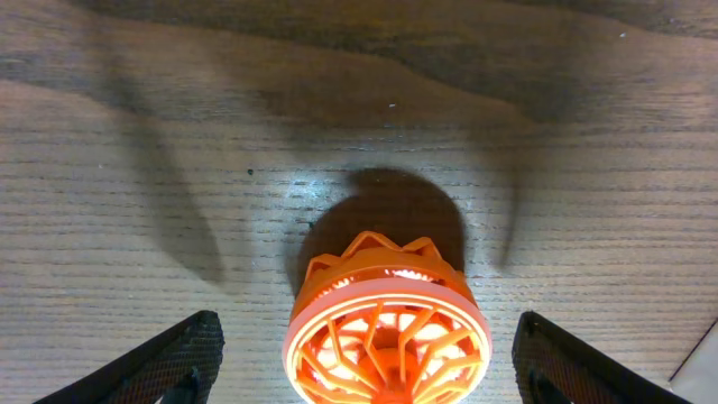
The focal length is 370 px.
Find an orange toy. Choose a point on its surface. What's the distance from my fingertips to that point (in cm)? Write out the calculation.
Where the fingertips would meet: at (357, 331), depth ~ 9.5 cm
Orange toy: at (387, 342), depth ~ 8.1 cm
Ahead = object depth - fingertip depth = 8.1 - 9.5 = -1.4 cm
Right of the fingertips ~ 0.7 cm
Down from the fingertips ~ -0.3 cm
Straight-line distance = sqrt(ahead**2 + right**2 + down**2) = sqrt((-1.4)**2 + 0.7**2 + (-0.3)**2) = 1.6 cm
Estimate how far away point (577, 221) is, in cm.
9.6
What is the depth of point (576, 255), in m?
0.10
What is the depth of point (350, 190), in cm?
8.9
